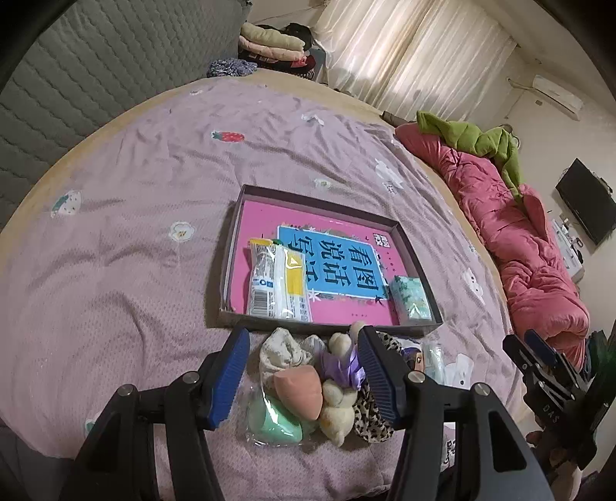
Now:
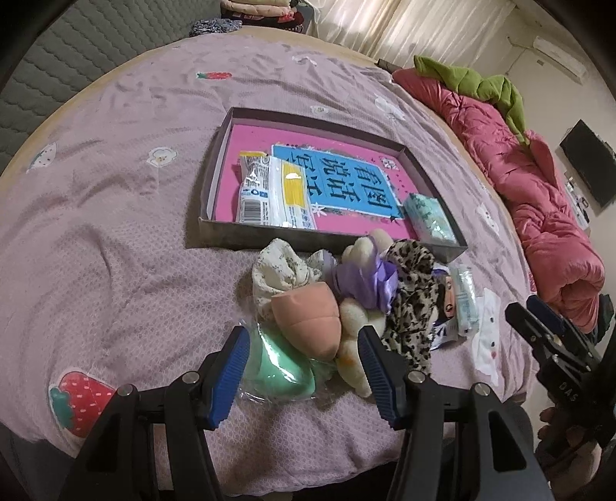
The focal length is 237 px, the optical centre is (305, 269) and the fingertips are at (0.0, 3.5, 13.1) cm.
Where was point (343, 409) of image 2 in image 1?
[323, 453]
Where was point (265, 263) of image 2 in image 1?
[270, 349]
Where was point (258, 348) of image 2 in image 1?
[262, 411]
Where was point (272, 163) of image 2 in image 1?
[278, 252]
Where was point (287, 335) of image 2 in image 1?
[284, 402]
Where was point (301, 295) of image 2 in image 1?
[295, 378]
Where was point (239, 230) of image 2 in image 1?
[250, 319]
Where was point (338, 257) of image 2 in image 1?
[326, 340]
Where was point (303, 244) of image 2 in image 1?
[300, 329]
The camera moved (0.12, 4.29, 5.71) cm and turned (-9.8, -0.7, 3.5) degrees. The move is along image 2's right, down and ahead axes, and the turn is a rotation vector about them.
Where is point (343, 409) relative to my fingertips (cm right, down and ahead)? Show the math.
Same point in image 1: (323, 453)
Lens distortion: too large to triangulate
Depth by eye ≈ 16.1 cm
Right of the camera ≈ 3.0 cm
Down from the camera ≈ 10.9 cm
From the fingertips = (right, down, depth) - fingertips = (3.0, 10.9, 16.1) - (0.0, 3.5, 13.1) = (3.0, 7.4, 3.0) cm
Would the fingertips close on that exact spot? no
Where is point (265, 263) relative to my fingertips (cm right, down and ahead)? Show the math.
Same point in image 1: (270, 349)
Lens distortion: too large to triangulate
Depth by eye ≈ 16.8 cm
Right of the camera = (x - centre x) · depth / focal length = (265 - 305) · 16.8 / 237 = -2.8 cm
Down from the camera = (y - centre y) · depth / focal length = (263 - 269) · 16.8 / 237 = -0.4 cm
From the fingertips = (right, down, depth) - fingertips = (-2.8, -0.4, 16.8) - (0.0, 3.5, 13.1) = (-2.8, -3.9, 3.7) cm
Would the fingertips close on that exact spot? no
